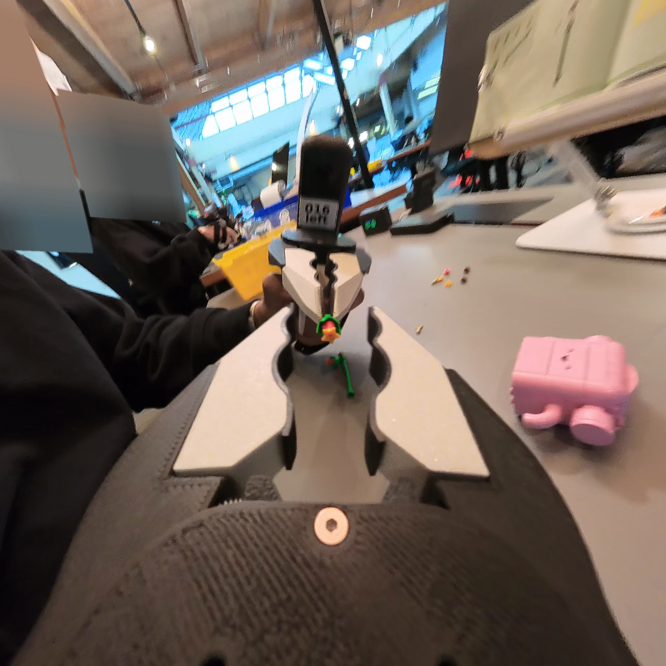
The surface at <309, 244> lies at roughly 25.0 centimeters from the camera.
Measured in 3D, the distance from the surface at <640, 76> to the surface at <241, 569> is 37.5 centimeters.
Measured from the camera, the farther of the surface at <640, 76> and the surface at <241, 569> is the surface at <640, 76>.
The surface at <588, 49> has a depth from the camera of 23.5 centimeters.
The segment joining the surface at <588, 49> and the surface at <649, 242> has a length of 18.1 centimeters.
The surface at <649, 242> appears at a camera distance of 27.4 centimeters.
